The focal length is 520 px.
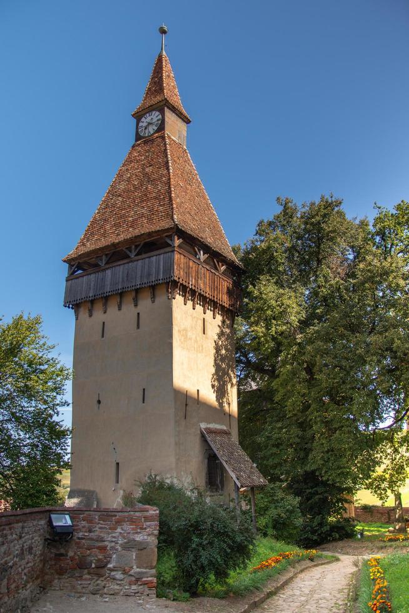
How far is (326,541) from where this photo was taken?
2148 cm

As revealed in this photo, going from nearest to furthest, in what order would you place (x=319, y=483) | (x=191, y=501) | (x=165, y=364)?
(x=191, y=501) → (x=165, y=364) → (x=319, y=483)

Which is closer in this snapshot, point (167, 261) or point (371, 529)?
point (167, 261)

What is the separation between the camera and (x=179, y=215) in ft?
67.0

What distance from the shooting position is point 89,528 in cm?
970

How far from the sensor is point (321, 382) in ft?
68.2

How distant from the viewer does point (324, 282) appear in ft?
73.9

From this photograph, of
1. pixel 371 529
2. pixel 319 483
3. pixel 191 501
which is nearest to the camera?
pixel 191 501

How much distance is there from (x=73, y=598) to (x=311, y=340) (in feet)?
48.3

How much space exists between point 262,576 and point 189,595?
2.73 metres

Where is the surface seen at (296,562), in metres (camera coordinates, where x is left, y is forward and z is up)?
(-2.60, 14.65, -7.22)

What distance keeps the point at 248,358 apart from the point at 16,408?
13285mm

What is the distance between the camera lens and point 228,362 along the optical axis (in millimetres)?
22234

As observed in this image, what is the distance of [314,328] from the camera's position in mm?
21359

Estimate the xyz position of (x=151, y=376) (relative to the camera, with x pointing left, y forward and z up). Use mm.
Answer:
(1908, 18547, -2510)

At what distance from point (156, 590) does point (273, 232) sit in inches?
717

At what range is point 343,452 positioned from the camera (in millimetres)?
19609

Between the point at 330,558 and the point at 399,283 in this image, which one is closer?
the point at 330,558

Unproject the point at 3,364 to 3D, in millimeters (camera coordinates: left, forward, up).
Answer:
(5819, 15047, -1674)

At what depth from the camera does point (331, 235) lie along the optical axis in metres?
24.2

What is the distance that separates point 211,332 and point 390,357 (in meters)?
7.02

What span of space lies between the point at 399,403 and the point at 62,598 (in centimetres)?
1487
